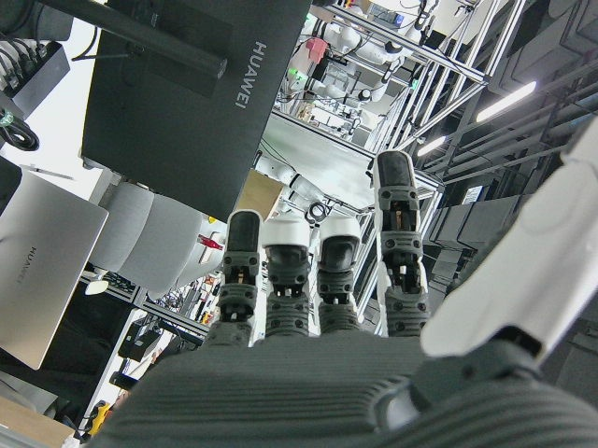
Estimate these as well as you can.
- How far does the camera sit from the dark monitor located at (188, 93)?
- 0.734m
- closer to camera: point (203, 364) or point (401, 233)?
- Point (203, 364)
- how far point (401, 233) from point (206, 117)
- 0.629m
